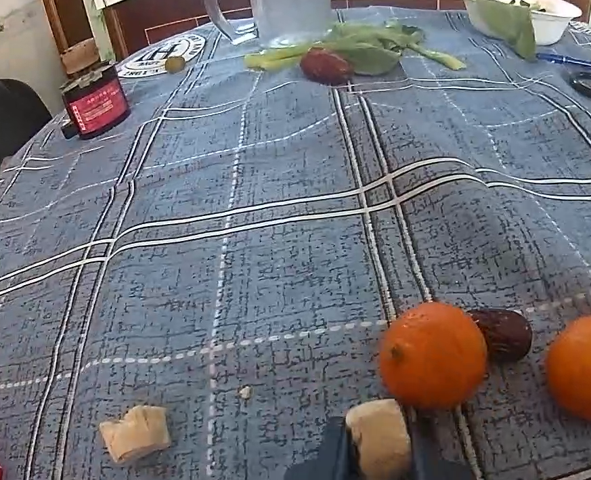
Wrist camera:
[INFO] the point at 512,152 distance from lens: 21.8 cm
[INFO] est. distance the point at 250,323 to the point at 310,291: 2.7 cm
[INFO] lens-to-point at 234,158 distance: 25.8 cm
